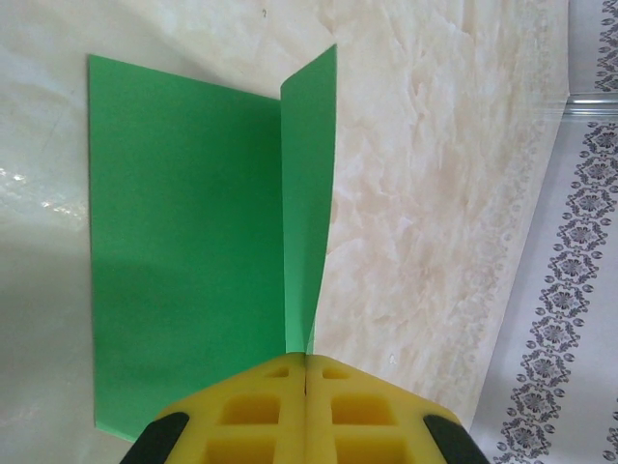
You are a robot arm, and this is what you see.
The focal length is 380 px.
What margin of depth does the spot at (570,110) have over the spot at (454,120)? Use meters.
=> It's 0.430 metres farther away.
The spot at (406,231) closer than the paper at (183,242)?
=> No.
distance from the paper at (183,242) to the spot at (481,383)? Use meters.
=> roughly 0.628 metres
depth from camera for the spot at (59,327)
Use meters.
=> I'd say 0.095 metres.
